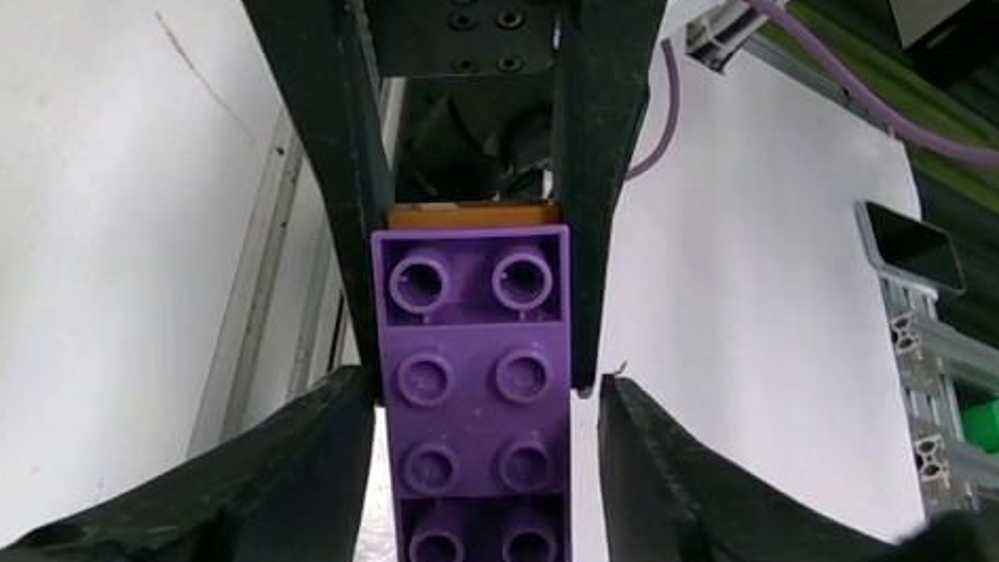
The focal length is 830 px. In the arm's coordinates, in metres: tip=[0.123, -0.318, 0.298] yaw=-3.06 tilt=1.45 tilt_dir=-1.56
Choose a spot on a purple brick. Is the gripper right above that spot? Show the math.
Purple brick: pixel (474, 301)
Spot straight below the gripper: (479, 389)
Error right in the picture ≈ -0.009 m
Error up in the picture ≈ 0.008 m
Picture right, in the arm's axes = (cos(yaw), sin(yaw)) = (cos(-3.06), sin(-3.06)) = (-0.997, -0.082)
Picture up, in the arm's axes = (-sin(yaw), cos(yaw)) = (0.082, -0.997)
Move = error right × picture right + error up × picture up = -0.009 × (-0.997, -0.082) + 0.008 × (0.082, -0.997) = (0.010, -0.007) m
Goal = tip + move = (0.123, -0.318) + (0.010, -0.007) = (0.133, -0.325) m
Distance to move = √(0.010² + (-0.007)²) = 0.012 m
Lined up (within 0.02 m)? 0.012 < 0.02, so yes
